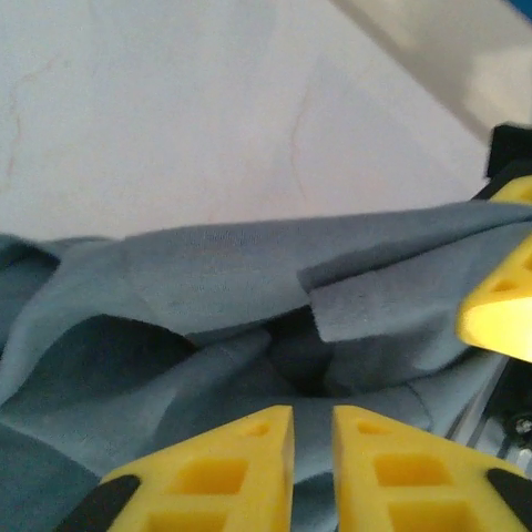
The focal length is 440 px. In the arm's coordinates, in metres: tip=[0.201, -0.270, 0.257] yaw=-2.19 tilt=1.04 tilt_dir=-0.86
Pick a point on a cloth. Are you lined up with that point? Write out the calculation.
Cloth: at (70, 396)
Going straight down, the gripper lands at: (179, 494)
Offset right in the picture ≈ -0.059 m
Offset up in the picture ≈ 0.018 m
Picture right, in the arm's axes = (cos(yaw), sin(yaw)) = (cos(-2.19), sin(-2.19)) = (-0.580, -0.814)
Picture up, in the arm's axes = (-sin(yaw), cos(yaw)) = (0.814, -0.580)
Move = offset right × picture right + offset up × picture up = -0.059 × (-0.580, -0.814) + 0.018 × (0.814, -0.580) = (0.049, 0.038) m
Target = tip + move = (0.201, -0.270) + (0.049, 0.038) = (0.250, -0.232) m
Length of the move = √(0.049² + 0.038²) = 0.062 m
Lined up (within 0.02 m)? 0.062 ≥ 0.02, so no
